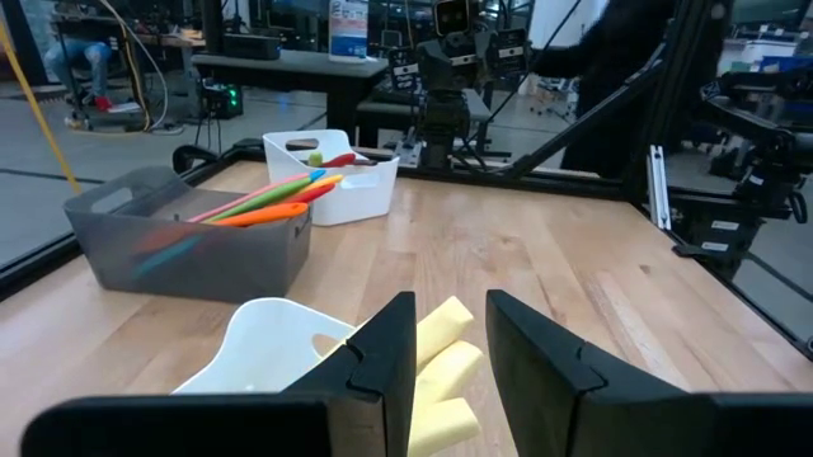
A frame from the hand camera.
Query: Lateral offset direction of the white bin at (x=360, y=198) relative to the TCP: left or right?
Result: left
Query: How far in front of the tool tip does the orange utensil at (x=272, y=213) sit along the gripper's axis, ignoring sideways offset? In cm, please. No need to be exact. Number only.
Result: 26
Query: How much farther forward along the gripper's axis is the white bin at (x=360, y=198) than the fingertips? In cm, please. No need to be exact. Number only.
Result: 43
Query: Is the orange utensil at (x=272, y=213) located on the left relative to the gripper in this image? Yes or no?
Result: Yes.
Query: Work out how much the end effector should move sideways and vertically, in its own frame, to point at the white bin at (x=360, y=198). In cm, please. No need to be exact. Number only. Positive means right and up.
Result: [-8, -9]
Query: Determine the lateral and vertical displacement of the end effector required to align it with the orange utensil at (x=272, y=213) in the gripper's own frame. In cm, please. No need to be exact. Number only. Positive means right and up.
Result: [-13, -5]
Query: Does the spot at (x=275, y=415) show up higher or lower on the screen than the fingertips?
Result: Lower.
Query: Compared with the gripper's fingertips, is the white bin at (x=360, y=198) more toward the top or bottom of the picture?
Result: Top.
